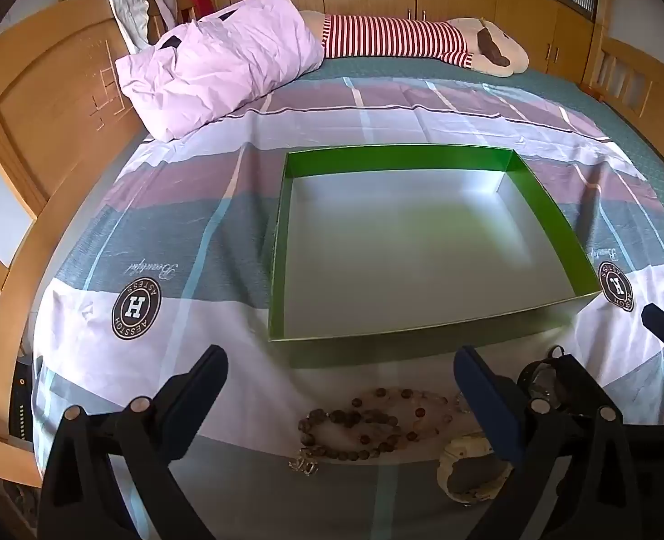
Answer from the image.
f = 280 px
Query: From where the camera stands, is the surface at (428, 434) or the surface at (529, 141) closer?
Result: surface at (428, 434)
Query: How far off is the surface at (213, 289) from whoever took this picture (cm)? Leave out the unit.
Result: 26.9
Query: How far away does the surface at (439, 49) sit from the point where this was shot (cm)? Leave out the unit.
Result: 69.2
Query: What distance is the surface at (430, 458) from the camera at (cm)? Leave out the unit.
Result: 17.0
Query: What's the depth of the surface at (323, 401) in this frame (cm)? Leave out the unit.
Result: 20.4
Query: Guess how far the surface at (489, 249) is from the lens. (in cm) Leave out the unit.
Result: 27.1
